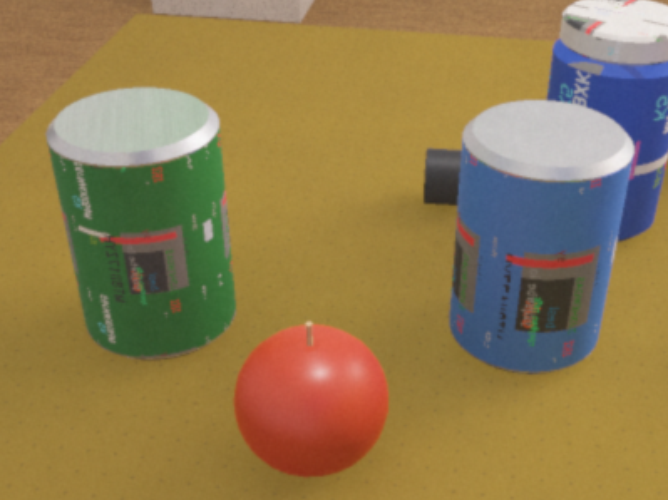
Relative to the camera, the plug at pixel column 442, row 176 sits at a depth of five hundred fifty-six millimetres.
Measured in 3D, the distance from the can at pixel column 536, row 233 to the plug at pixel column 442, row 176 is one hundred sixty-six millimetres.
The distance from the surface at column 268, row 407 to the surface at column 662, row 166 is two hundred eighty-three millimetres.
